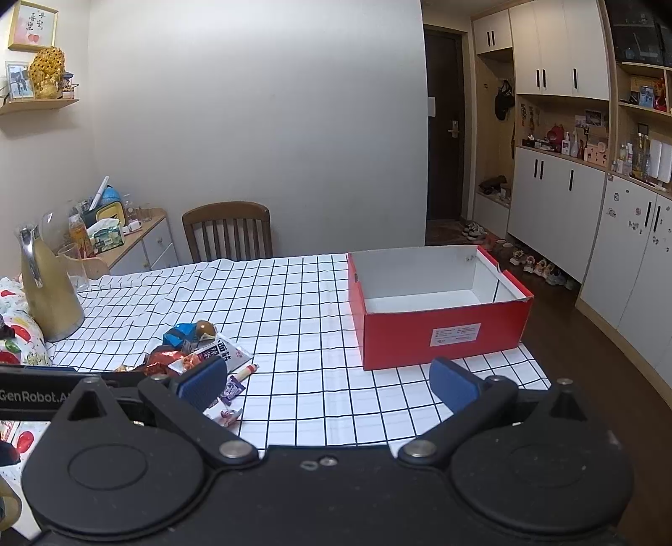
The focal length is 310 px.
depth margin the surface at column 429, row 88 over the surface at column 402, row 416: 213.1 centimetres.
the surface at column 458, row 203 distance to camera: 311.2 centimetres.
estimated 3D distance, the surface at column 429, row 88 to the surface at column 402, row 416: 312.5 centimetres.
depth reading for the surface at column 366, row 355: 44.4 centimetres.
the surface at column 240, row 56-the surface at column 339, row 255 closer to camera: The surface at column 339, row 255.
